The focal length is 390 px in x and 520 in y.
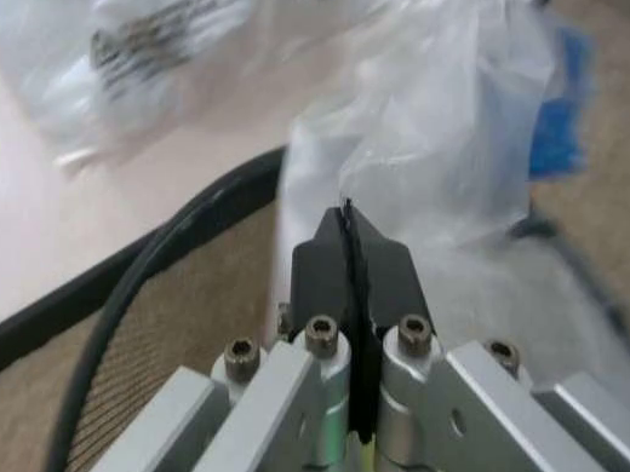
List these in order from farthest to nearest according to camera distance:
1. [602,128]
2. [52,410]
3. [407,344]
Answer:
1. [602,128]
2. [52,410]
3. [407,344]

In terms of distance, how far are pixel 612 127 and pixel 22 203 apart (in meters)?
0.705

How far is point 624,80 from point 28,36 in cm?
71.7

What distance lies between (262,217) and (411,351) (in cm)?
43.9

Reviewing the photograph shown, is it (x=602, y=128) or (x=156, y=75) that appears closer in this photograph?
(x=156, y=75)

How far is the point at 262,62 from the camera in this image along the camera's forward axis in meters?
0.330

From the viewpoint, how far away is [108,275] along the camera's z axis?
45.7cm

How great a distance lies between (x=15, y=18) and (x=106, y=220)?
0.207m

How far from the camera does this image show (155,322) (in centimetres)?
46.1

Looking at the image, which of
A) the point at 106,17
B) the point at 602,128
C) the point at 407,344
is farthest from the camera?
the point at 602,128

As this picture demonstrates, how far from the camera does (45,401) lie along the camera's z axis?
43.0 centimetres

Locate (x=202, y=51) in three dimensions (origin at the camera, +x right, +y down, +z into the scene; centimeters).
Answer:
(-8.6, -10.6, 30.0)

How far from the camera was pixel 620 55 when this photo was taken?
0.602 m

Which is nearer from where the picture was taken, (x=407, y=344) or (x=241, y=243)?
(x=407, y=344)

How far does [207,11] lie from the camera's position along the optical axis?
288mm

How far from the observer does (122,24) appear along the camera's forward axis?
267 millimetres

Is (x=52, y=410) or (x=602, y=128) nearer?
(x=52, y=410)

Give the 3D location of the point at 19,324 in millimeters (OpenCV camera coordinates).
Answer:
(-328, 74, 430)

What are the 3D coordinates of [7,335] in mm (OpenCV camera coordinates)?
(-340, 83, 428)

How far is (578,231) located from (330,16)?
0.353 metres

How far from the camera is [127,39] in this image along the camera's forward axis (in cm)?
27.2

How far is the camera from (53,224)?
390mm

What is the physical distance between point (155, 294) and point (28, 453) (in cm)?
17.3
